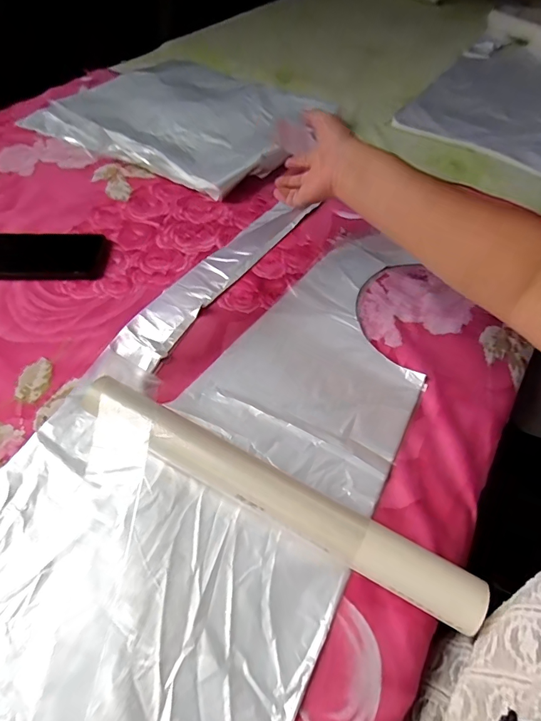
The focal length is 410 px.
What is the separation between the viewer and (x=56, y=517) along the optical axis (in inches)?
13.57

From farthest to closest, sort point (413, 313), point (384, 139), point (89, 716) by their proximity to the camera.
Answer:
point (384, 139) → point (413, 313) → point (89, 716)

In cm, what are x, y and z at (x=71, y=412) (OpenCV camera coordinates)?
(-19.1, 4.9, 39.6)

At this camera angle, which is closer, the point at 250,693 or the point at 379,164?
the point at 250,693

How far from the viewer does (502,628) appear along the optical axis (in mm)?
261

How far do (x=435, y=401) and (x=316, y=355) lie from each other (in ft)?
0.427

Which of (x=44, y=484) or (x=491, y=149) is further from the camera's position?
(x=491, y=149)

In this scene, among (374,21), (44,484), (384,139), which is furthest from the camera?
(374,21)

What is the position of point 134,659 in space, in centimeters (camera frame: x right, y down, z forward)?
(-9.6, 21.1, 29.1)

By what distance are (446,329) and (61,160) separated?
0.627m

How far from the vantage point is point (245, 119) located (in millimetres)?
691

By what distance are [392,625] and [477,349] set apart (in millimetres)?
299

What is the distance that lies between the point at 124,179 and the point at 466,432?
1.901 feet

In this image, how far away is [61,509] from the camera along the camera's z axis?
0.349 m

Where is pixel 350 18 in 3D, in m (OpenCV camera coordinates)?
(0.225, -0.955, 1.153)

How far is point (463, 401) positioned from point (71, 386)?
1.313 ft

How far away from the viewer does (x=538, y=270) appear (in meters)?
0.307

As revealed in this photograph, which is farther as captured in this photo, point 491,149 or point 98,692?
point 491,149

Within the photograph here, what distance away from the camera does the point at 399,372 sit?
43.7cm

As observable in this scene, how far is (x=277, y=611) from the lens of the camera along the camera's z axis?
0.312 m

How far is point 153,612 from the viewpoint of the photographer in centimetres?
30.8

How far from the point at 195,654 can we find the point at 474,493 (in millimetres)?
267

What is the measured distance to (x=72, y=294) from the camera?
0.492m
